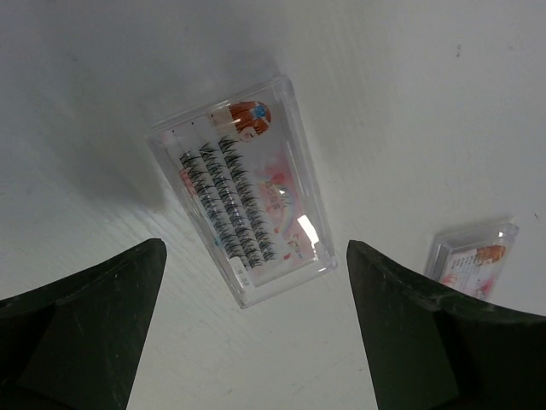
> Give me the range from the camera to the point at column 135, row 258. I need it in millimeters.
117 mm
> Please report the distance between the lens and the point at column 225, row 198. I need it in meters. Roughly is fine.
0.17 m
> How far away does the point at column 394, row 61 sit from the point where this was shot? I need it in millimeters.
157 mm
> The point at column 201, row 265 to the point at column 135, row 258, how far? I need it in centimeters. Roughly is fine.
7 cm
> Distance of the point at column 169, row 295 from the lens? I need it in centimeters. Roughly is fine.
19 cm
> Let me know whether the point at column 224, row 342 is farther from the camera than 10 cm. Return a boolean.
True
